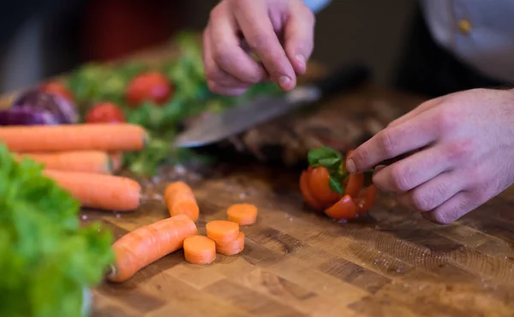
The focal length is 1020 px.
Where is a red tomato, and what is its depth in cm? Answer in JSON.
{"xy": [148, 89], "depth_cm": 130.9}
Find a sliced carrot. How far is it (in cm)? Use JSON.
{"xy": [99, 189], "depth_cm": 101.9}
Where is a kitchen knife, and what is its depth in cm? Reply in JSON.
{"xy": [270, 107], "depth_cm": 124.6}
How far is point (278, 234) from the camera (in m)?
0.982
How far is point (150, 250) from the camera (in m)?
0.916
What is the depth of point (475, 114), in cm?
91.3
